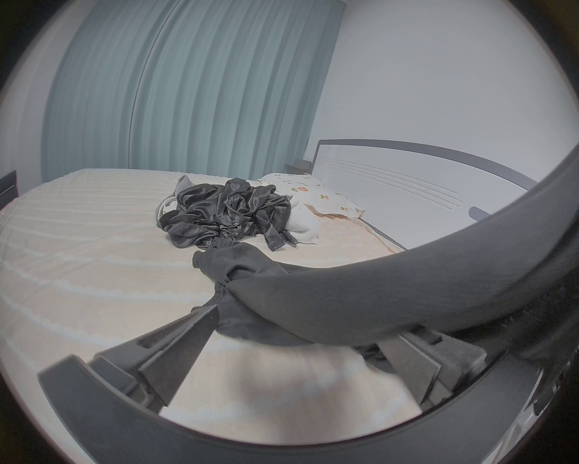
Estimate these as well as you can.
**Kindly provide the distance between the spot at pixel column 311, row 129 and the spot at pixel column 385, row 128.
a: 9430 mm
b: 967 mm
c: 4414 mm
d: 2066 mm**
b

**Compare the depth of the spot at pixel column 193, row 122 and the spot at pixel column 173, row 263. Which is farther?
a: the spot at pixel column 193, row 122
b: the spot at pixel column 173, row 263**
a

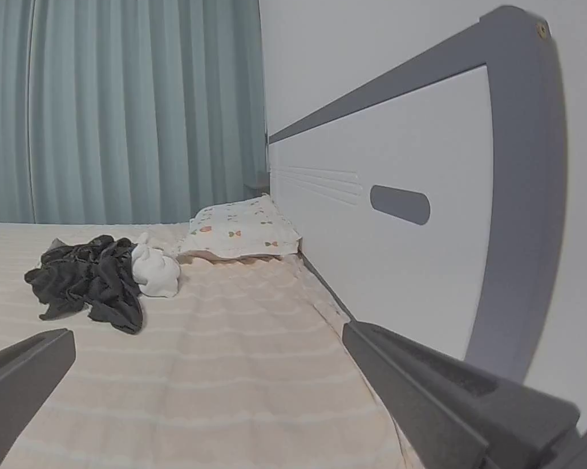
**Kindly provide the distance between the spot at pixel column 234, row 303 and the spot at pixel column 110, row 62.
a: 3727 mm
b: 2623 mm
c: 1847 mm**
c

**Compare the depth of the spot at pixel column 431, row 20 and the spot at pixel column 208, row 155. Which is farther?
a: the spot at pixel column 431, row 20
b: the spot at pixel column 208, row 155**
b

